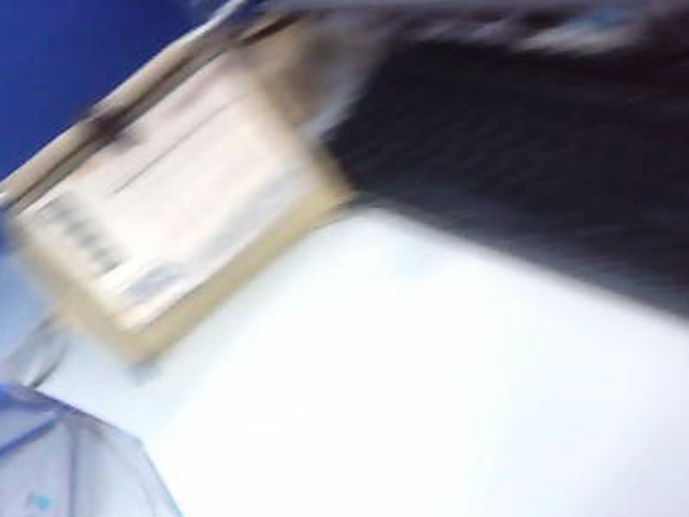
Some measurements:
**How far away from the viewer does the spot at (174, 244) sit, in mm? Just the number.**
548

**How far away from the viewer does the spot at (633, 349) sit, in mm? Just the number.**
440

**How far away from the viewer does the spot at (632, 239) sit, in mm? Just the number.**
435

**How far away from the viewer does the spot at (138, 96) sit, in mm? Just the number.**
516

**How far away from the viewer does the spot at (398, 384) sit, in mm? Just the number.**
484

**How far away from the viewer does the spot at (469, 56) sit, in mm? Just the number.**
574

